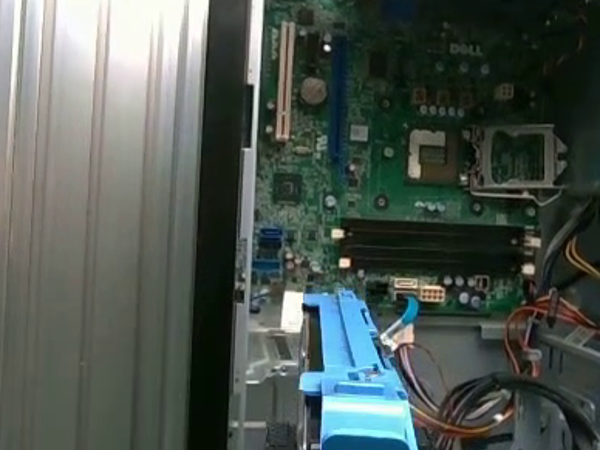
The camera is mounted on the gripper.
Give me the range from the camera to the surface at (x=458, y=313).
0.473 metres.

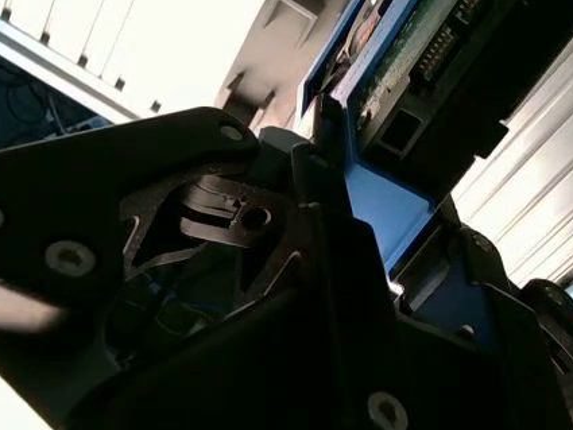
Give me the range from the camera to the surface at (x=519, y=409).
0.080 metres.

